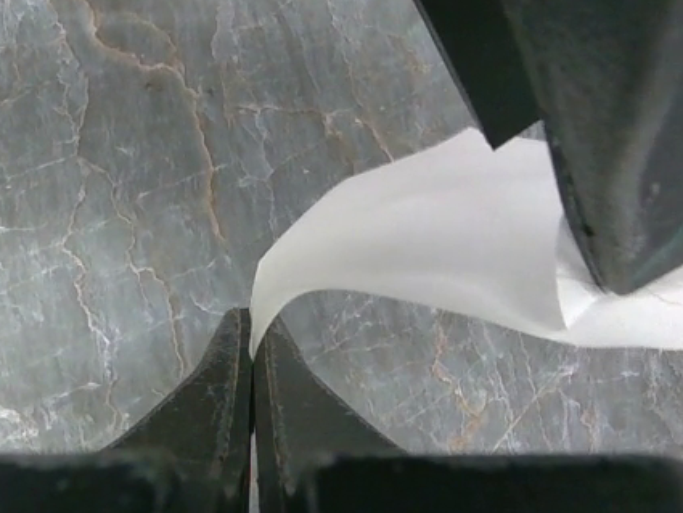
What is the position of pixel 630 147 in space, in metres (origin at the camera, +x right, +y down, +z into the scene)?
(0.026, -0.010, 0.065)

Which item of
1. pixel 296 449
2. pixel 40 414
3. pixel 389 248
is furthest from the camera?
pixel 40 414

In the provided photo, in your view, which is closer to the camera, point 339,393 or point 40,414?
point 40,414

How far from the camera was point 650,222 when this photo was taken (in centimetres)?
7.9

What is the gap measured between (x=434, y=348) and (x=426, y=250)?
248 mm

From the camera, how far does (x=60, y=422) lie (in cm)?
28.9

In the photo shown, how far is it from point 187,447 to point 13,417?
0.793 feet

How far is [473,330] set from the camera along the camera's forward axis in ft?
1.210

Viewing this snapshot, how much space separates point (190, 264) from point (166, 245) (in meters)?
0.014

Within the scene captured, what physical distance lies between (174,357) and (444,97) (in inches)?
7.38

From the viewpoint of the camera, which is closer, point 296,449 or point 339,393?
point 296,449

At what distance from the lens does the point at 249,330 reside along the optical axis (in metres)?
0.128

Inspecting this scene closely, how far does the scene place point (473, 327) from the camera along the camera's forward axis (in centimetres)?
36.9

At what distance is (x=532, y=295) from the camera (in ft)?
0.344

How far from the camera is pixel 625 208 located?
0.245 ft

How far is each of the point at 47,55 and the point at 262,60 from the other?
0.319 ft

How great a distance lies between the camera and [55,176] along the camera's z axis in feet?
0.939

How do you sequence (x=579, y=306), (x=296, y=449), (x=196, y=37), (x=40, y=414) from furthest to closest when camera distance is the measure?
(x=196, y=37)
(x=40, y=414)
(x=579, y=306)
(x=296, y=449)

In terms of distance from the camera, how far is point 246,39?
31.9 centimetres

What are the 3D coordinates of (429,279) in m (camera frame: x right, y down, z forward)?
(0.014, 0.004, 0.118)

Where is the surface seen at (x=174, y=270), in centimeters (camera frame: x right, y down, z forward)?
(-7.6, 0.7, 30.7)

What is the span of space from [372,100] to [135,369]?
171 millimetres
